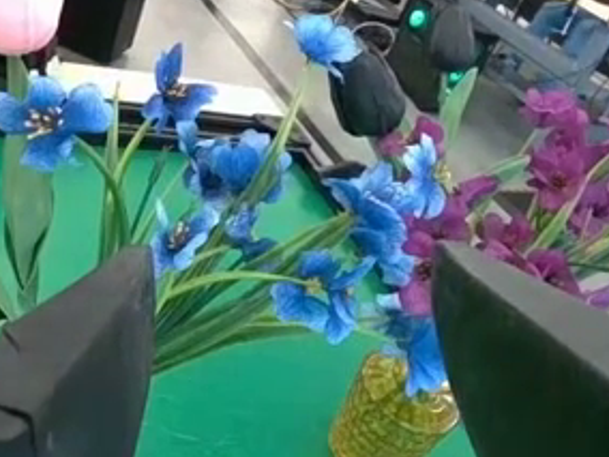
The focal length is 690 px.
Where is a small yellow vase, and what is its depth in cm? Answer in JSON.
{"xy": [389, 430], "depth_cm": 46.5}
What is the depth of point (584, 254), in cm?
33.4
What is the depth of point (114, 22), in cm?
270.0
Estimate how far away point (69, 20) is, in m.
2.738
